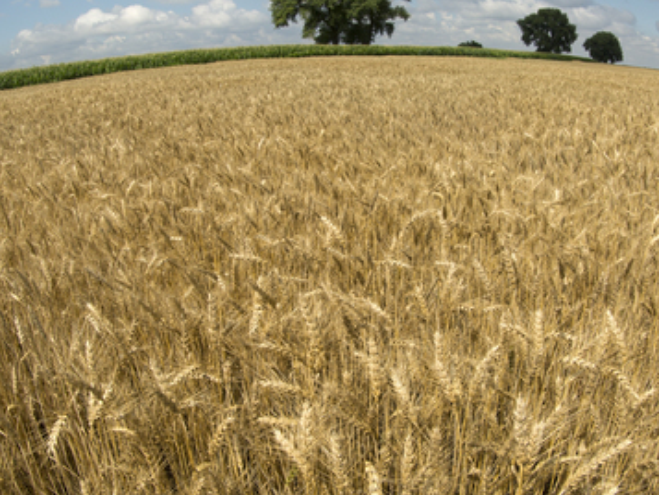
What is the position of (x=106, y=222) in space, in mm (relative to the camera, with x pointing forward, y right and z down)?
(3044, -1295, -144)

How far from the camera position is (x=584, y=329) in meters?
1.72

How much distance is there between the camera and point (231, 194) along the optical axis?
11.6 ft

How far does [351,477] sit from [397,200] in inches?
81.3

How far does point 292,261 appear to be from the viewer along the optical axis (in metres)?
2.43

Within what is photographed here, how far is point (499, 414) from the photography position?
1.61 metres

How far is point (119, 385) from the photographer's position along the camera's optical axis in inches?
63.2

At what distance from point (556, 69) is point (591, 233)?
32324 millimetres

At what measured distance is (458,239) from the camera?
110 inches

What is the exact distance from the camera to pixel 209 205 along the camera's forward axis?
3297 mm

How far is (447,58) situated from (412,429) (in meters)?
40.1

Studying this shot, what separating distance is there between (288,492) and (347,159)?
3340 mm

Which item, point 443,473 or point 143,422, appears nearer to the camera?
point 443,473

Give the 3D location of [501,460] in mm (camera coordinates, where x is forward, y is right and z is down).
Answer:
(1136, 408, 502)

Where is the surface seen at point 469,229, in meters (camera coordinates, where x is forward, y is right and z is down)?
(2.79, 0.81, -0.10)

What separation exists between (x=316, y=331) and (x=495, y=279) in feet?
3.41

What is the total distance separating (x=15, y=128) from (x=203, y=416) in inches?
392

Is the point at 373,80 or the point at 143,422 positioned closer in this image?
the point at 143,422

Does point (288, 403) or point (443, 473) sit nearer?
point (443, 473)

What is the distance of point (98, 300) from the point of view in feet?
7.55

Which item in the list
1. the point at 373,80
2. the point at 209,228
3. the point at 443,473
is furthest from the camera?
the point at 373,80

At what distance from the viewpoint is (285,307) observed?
1991mm

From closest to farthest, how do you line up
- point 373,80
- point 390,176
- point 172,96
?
point 390,176
point 172,96
point 373,80
